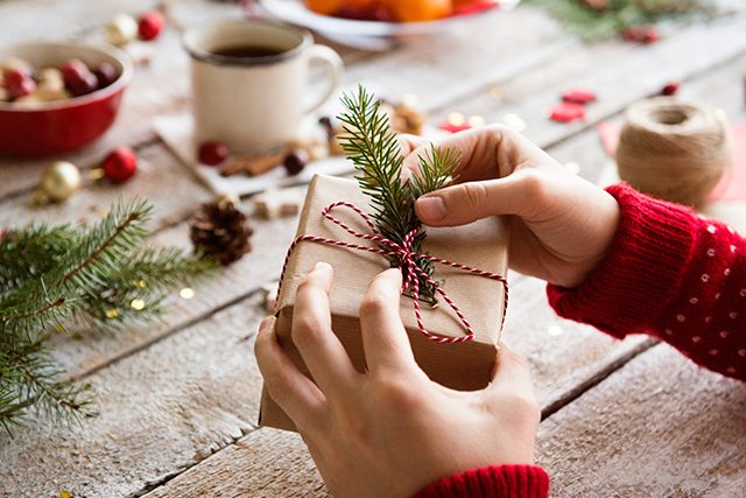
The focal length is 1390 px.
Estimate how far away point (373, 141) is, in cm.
66.8
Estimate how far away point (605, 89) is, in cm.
105.7
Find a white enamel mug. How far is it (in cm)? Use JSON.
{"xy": [254, 83], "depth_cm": 94.0}
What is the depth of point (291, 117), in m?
0.969
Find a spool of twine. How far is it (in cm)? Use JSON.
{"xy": [674, 149], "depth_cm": 87.5}
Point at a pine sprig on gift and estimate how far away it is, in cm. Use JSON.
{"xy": [387, 173], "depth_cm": 68.0}
